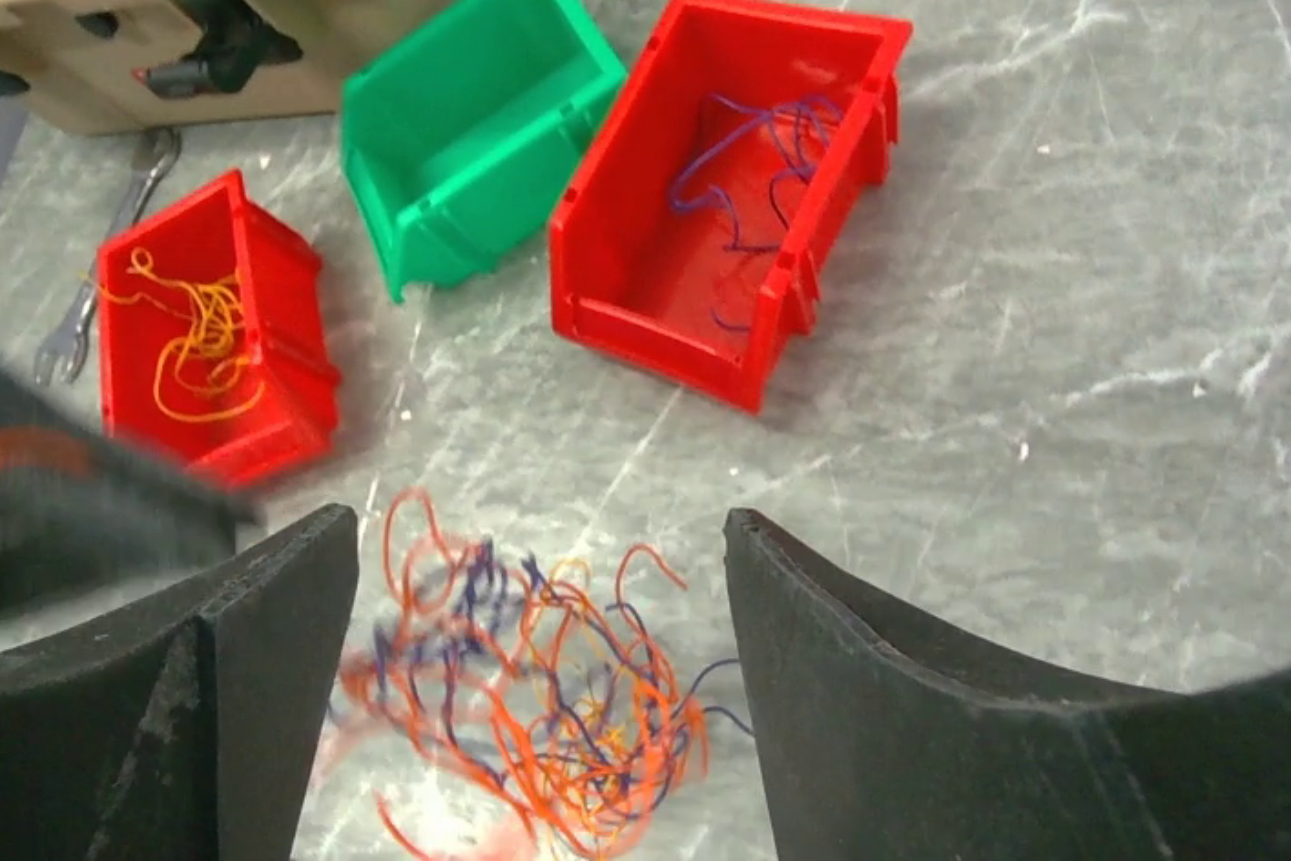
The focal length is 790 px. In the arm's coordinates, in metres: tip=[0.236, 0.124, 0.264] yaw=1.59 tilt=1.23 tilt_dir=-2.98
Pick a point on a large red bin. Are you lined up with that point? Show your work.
Large red bin: at (684, 281)
Where the gripper would land if lowered straight down: (766, 621)
Error right in the picture ≈ -0.029 m
Error up in the picture ≈ 0.182 m
Picture right, in the arm's axes = (cos(yaw), sin(yaw)) = (cos(1.59), sin(1.59)) = (-0.019, 1.000)
Picture up, in the arm's axes = (-sin(yaw), cos(yaw)) = (-1.000, -0.019)
Move = error right × picture right + error up × picture up = -0.029 × (-0.019, 1.000) + 0.182 × (-1.000, -0.019) = (-0.181, -0.032) m
New position = tip + move = (0.236, 0.124) + (-0.181, -0.032) = (0.055, 0.092) m
Length of the move = √((-0.181)² + (-0.032)²) = 0.184 m
Lined up (within 0.02 m)? 0.184 ≥ 0.02, so no
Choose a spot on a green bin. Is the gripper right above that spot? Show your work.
Green bin: at (475, 108)
Where the gripper would land if lowered straight down: (766, 621)
Error right in the picture ≈ -0.154 m
Error up in the picture ≈ 0.325 m
Picture right, in the arm's axes = (cos(yaw), sin(yaw)) = (cos(1.59), sin(1.59)) = (-0.019, 1.000)
Picture up, in the arm's axes = (-sin(yaw), cos(yaw)) = (-1.000, -0.019)
Move = error right × picture right + error up × picture up = -0.154 × (-0.019, 1.000) + 0.325 × (-1.000, -0.019) = (-0.322, -0.160) m
New position = tip + move = (0.236, 0.124) + (-0.322, -0.160) = (-0.086, -0.036) m
Length of the move = √((-0.322)² + (-0.160)²) = 0.360 m
Lined up (within 0.02 m)? 0.360 ≥ 0.02, so no
